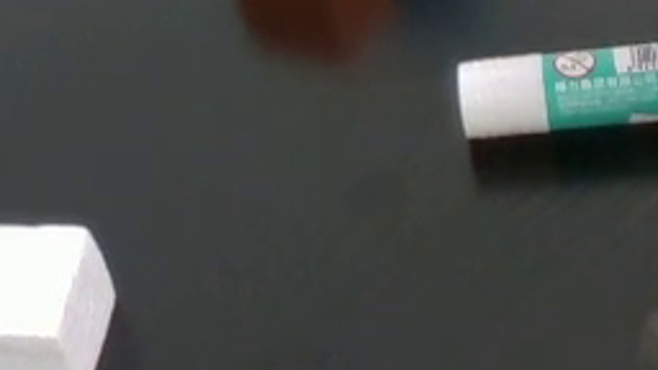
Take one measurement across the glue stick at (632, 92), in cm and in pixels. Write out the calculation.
Actual span: about 1.9 cm
Edges: (628, 46), (635, 123)
Apparent span = sqrt((635 - 628)^2 + (123 - 46)^2) = 77 px
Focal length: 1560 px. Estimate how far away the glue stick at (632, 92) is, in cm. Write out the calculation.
Distance from the camera = focal length * actual span / apparent span = 1560 * 1.9 / 77 = 38.5 cm
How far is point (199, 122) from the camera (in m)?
0.459
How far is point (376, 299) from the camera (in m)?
0.389
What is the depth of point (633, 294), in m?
0.368
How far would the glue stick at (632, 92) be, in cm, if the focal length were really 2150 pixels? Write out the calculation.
Distance from the camera = focal length * actual span / apparent span = 2150 * 1.9 / 77 = 53.1 cm
